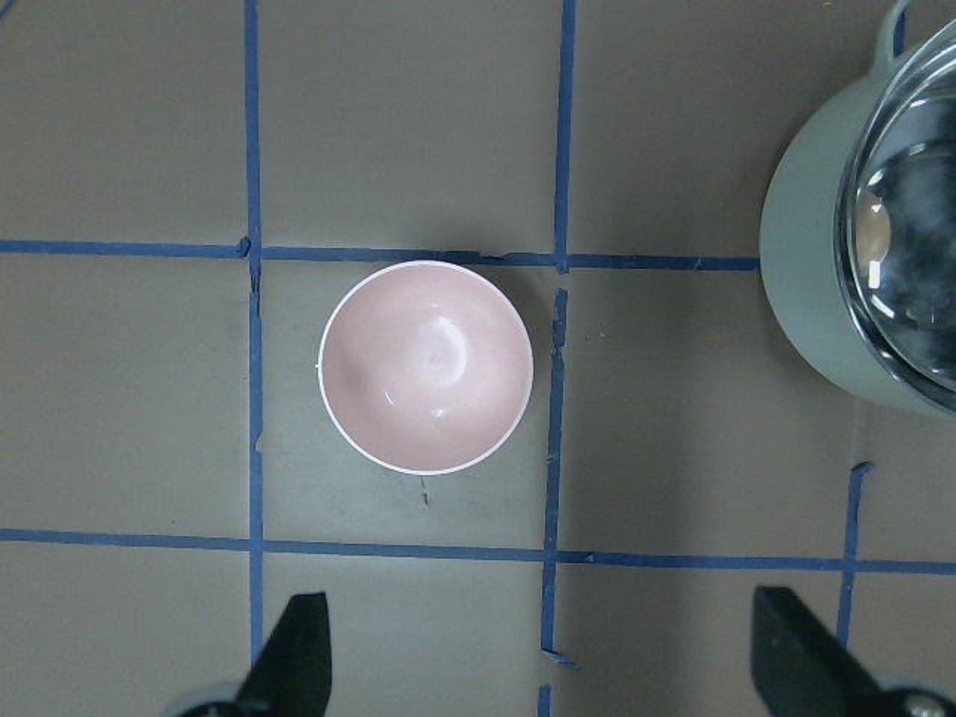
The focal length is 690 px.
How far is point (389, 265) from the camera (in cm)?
53.9
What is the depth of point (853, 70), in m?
0.512
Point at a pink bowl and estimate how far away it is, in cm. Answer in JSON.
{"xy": [427, 368], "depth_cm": 53.8}
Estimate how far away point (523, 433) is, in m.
0.551
